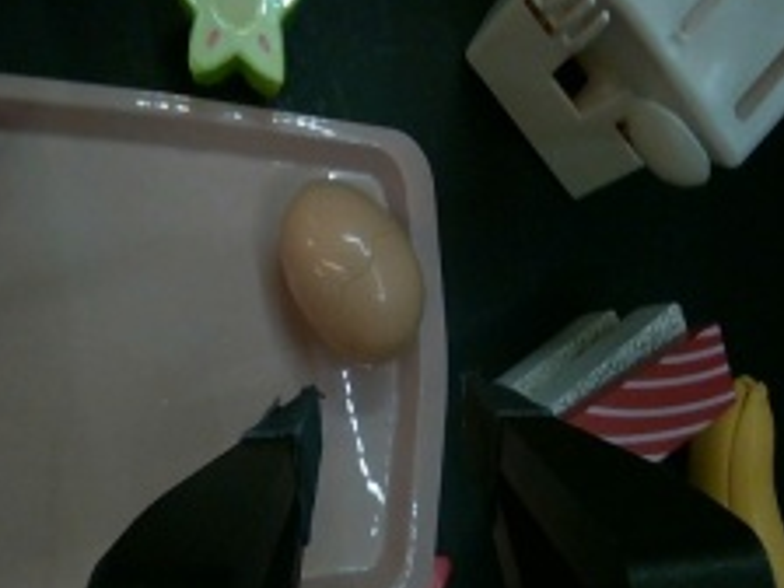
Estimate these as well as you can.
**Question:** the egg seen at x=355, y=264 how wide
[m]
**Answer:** I'd put it at 0.047 metres.

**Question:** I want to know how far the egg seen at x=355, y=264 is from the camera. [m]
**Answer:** 0.184 metres.

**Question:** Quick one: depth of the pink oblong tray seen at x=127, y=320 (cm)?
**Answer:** 19.4 centimetres or so.

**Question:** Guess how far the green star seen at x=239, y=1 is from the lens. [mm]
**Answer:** About 185 millimetres.

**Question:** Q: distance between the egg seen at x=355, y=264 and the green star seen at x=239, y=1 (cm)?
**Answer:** Best guess: 7.7 centimetres.

